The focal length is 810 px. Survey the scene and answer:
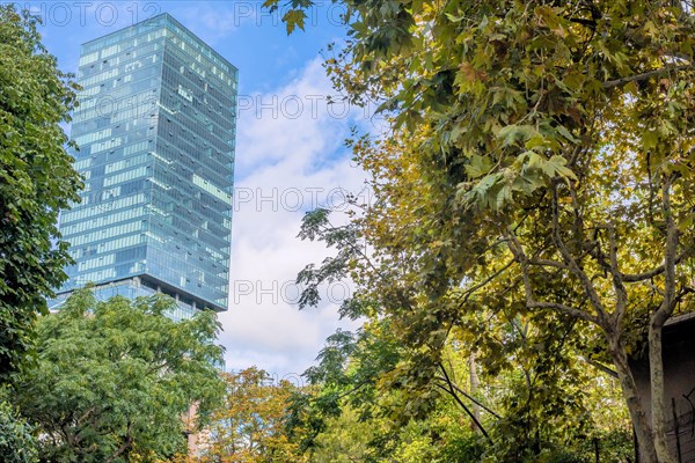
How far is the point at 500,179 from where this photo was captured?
4555mm

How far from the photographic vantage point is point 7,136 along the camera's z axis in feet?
39.3

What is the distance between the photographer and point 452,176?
770cm

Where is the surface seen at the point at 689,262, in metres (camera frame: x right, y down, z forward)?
(4.33, 0.39, 10.30)

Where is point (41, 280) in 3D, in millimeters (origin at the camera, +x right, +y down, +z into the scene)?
(-5070, 815, 13469)

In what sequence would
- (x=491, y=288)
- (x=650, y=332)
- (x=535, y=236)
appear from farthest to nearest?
1. (x=491, y=288)
2. (x=535, y=236)
3. (x=650, y=332)

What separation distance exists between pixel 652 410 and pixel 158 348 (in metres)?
18.0

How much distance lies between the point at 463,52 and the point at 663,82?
290 cm

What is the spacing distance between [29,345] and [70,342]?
8.16 metres

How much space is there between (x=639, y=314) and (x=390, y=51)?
6716 millimetres

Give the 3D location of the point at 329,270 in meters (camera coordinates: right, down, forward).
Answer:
(-0.34, 0.73, 15.41)

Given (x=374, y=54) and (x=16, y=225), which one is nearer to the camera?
(x=374, y=54)

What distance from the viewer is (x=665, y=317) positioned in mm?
8234

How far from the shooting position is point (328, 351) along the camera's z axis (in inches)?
633

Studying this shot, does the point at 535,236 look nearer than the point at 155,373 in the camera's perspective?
Yes

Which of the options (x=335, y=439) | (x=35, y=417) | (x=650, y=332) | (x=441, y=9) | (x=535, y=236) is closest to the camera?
(x=441, y=9)

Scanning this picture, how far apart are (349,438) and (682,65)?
23.5 m

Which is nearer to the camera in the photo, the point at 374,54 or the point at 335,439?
the point at 374,54

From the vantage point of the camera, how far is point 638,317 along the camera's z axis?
1092cm

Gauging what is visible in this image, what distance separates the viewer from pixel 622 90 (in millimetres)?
7719

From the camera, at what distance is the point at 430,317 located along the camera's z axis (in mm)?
9758

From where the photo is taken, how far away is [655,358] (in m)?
8.15

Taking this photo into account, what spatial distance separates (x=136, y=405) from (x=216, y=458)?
3477 millimetres
